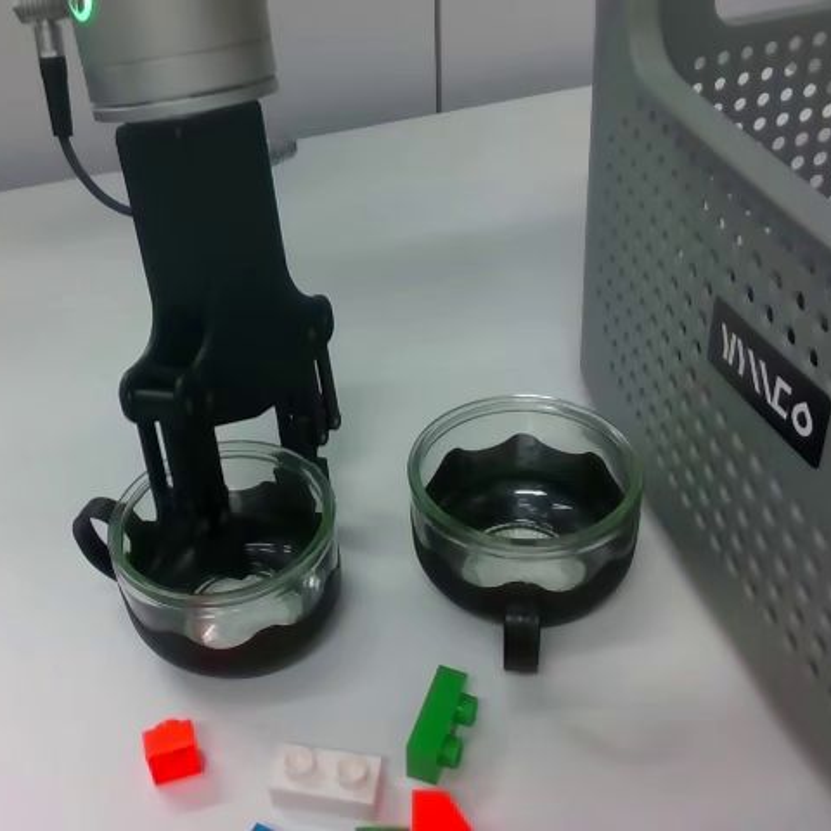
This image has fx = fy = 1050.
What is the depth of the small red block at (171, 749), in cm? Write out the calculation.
Physical size ≈ 1.8 cm
Edge pixels: (163, 721), (180, 778)
Size in the image = sqrt((180 - 163)^2 + (778 - 721)^2) = 59 px
Depth = focal length * physical size / size in the image = 1050 * 1.8 / 59 = 32.0 cm
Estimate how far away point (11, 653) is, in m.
0.369
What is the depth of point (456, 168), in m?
0.610
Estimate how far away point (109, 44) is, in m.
0.287
